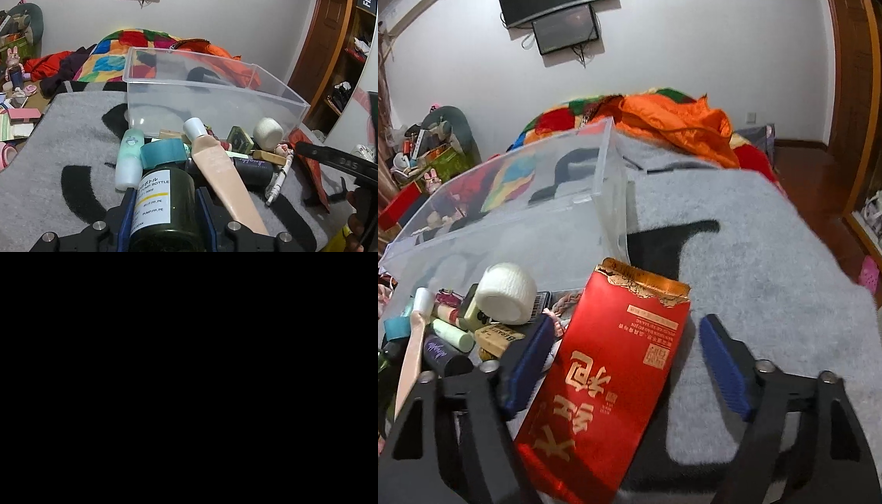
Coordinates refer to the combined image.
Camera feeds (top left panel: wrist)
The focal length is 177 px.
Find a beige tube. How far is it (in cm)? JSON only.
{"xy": [222, 175], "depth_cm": 14.2}
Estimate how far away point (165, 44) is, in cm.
80.0
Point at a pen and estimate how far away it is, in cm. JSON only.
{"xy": [279, 178], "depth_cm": 16.9}
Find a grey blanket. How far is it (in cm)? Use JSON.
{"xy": [32, 186], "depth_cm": 12.9}
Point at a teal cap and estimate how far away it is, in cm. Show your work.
Position in the image: (163, 153)
Edge pixels: (141, 158), (185, 146)
Apparent size = sqrt((185 - 141)^2 + (158 - 146)^2) = 46 px
Actual size ≈ 4.0 cm
Distance = focal length * actual size / apparent size = 177 * 4.0 / 46 = 15.4 cm
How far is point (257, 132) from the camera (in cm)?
20.1
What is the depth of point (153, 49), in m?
0.27
